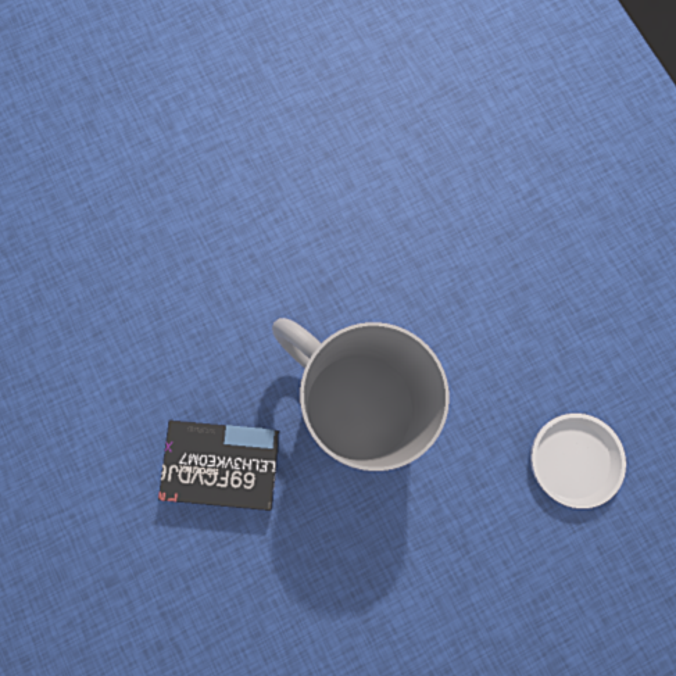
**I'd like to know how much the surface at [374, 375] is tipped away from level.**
0 deg

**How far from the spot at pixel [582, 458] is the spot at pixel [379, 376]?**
13.4 cm

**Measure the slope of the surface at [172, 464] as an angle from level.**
0 deg

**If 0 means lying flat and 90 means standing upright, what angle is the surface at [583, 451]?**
0 deg

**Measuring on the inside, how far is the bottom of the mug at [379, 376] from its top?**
7.1 cm

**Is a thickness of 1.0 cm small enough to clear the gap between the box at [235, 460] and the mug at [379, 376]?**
yes

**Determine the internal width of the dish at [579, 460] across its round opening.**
5.1 cm

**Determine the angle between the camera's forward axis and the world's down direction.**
13 deg

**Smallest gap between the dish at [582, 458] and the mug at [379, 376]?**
7.3 cm

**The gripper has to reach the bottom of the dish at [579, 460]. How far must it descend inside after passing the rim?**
0.8 cm

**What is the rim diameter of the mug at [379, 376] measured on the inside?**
6.8 cm

